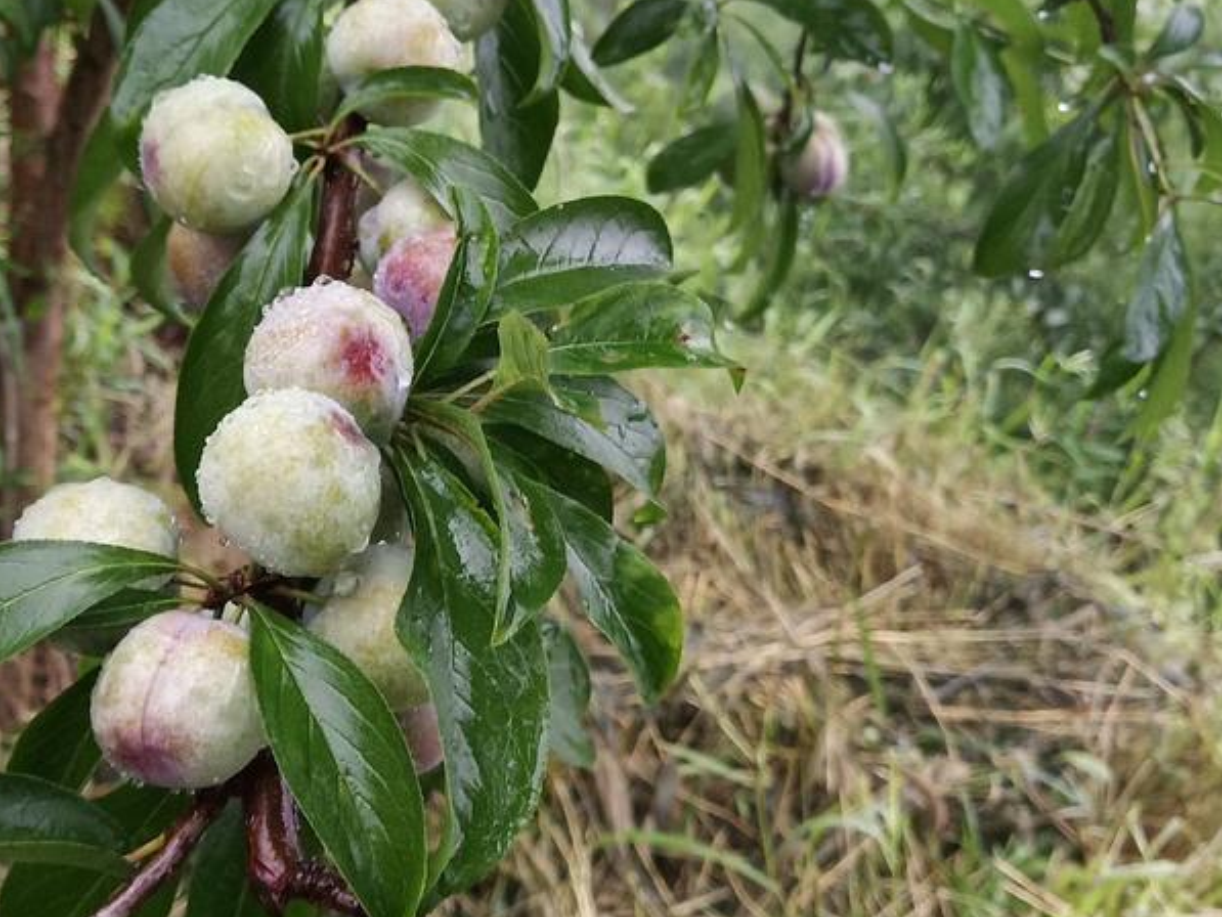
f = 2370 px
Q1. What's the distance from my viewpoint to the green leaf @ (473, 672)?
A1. It's 46.0 centimetres away.

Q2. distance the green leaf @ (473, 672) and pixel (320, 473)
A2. About 5.0 centimetres apart.

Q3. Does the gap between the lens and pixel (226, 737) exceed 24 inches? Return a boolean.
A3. False

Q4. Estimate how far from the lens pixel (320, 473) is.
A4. It's 44.7 centimetres away.

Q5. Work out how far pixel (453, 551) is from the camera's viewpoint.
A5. Maybe 46.4 centimetres.

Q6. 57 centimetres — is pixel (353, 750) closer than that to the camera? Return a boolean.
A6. True

